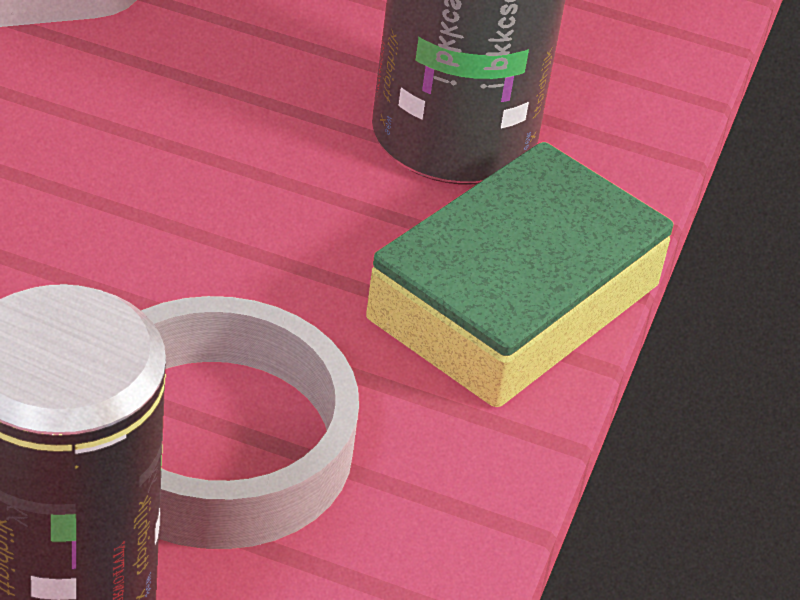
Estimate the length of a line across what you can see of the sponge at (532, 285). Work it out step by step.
True size ≈ 6.8 cm
Edge pixels: (462, 195), (578, 345)
Apparent size = √((578 − 462)² + (345 − 195)²) = 190 px
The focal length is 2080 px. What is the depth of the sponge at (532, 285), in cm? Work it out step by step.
Depth = focal length × true size / apparent size = 2080 × 6.8 / 190 = 74.4 cm
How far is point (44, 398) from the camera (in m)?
0.516
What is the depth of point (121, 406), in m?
0.520
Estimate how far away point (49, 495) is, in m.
0.530
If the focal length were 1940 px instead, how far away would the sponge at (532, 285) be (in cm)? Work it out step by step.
Depth = focal length × true size / apparent size = 1940 × 6.8 / 190 = 69.4 cm
